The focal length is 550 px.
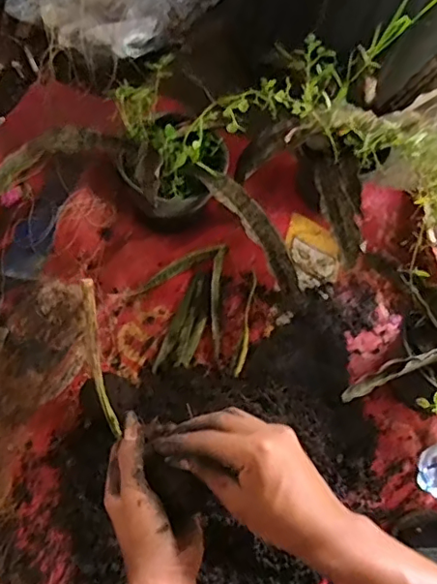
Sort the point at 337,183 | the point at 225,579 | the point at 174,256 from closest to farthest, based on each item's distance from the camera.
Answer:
the point at 225,579, the point at 337,183, the point at 174,256

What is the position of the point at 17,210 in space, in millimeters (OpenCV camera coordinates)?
(-276, -109, 760)

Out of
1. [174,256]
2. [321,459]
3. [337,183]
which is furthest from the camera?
[174,256]

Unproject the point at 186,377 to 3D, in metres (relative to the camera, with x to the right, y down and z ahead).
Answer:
(-0.039, 0.105, 0.666)

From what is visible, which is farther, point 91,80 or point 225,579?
point 91,80

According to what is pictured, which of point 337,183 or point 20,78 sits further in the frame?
point 20,78

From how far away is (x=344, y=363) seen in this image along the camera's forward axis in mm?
696

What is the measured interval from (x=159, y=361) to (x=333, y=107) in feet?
1.127

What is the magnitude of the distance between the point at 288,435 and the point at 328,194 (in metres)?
0.400

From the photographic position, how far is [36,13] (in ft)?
2.839

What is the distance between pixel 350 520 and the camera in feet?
1.191

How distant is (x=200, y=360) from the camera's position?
687mm

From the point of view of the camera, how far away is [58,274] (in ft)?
2.319

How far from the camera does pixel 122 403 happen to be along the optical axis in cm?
60.3

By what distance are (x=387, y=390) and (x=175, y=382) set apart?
261mm

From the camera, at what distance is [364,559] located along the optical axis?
0.339 metres

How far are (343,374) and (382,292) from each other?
0.142 metres

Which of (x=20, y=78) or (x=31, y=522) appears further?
(x=20, y=78)

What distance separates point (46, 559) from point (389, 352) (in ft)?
1.595

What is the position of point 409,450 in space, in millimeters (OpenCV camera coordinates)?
(229, 194, 672)

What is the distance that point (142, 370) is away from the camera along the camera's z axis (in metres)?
0.672

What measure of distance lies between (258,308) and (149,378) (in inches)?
6.85

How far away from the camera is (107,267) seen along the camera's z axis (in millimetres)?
748
